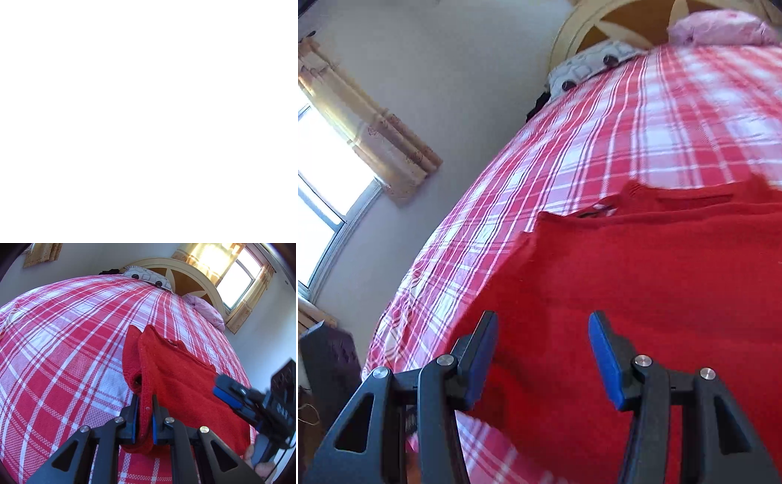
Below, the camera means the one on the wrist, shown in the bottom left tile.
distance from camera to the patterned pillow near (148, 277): 92.5 centimeters
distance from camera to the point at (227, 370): 42.8 centimeters
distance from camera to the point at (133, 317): 31.3 centimeters
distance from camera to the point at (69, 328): 18.9 centimeters
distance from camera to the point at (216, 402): 22.0 centimeters
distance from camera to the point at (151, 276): 92.9 centimeters
